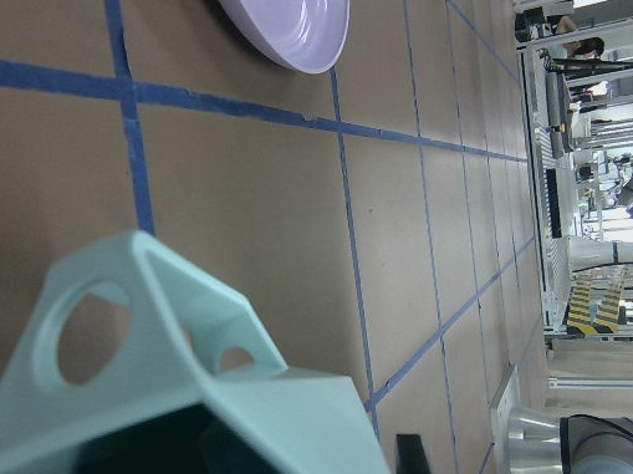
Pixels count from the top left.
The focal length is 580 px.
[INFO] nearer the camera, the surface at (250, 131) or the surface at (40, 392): The surface at (40, 392).
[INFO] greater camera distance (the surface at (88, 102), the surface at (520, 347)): The surface at (520, 347).
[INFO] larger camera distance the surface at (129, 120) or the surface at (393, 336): The surface at (393, 336).
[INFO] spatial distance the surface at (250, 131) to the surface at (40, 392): 27 cm.
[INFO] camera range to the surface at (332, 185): 47 cm.
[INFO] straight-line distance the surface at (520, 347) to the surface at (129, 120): 121 cm.
